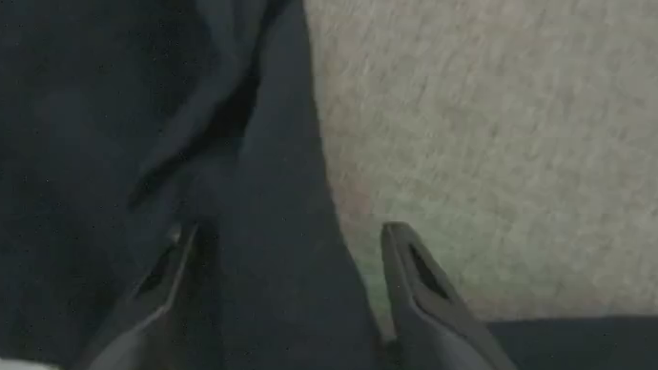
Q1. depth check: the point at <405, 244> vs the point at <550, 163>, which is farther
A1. the point at <550, 163>

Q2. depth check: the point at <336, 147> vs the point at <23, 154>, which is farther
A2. the point at <336, 147>

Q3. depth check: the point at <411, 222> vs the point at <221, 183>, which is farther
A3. the point at <411, 222>

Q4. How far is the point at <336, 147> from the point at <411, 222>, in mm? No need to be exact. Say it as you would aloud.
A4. twenty-seven millimetres

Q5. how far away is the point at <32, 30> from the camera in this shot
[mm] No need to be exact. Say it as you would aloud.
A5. one hundred two millimetres

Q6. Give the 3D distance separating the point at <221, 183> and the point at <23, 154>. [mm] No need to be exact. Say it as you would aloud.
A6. forty-five millimetres

